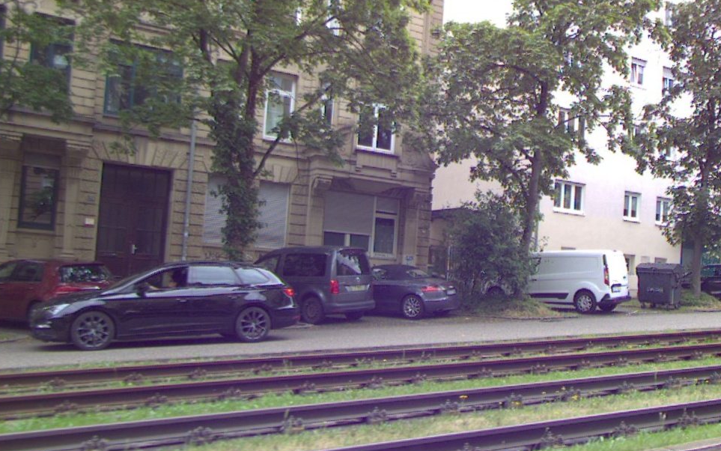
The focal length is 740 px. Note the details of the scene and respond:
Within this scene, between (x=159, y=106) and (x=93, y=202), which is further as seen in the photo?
(x=93, y=202)

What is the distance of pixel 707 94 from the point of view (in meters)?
23.0

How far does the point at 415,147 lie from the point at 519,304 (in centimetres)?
720

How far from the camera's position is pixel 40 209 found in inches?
991

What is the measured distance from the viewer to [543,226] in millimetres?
28230

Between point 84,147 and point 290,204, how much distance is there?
610cm

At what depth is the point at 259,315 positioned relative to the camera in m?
13.6

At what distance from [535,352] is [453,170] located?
24.5m

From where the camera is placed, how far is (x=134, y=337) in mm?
12747

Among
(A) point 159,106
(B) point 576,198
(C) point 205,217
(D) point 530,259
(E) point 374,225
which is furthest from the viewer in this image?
(B) point 576,198

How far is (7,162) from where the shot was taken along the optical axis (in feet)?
67.3

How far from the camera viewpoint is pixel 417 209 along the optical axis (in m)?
25.8

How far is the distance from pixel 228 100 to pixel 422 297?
6.78m

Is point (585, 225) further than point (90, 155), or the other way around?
point (585, 225)

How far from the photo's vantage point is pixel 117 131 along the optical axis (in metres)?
21.9

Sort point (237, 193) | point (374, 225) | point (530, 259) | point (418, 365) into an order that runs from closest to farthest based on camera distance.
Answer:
point (418, 365)
point (237, 193)
point (530, 259)
point (374, 225)

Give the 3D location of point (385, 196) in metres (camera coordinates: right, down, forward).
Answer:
(0.89, -0.95, 25.45)

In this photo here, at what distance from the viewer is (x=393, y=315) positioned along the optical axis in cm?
1835

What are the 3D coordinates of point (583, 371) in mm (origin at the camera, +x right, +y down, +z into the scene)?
(2673, 1684, 8573)

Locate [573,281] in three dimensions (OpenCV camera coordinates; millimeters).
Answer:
(6333, 1579, 21353)

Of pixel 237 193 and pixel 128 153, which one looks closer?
pixel 237 193

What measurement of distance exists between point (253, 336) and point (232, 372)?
457cm

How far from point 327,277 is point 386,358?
7.86 meters
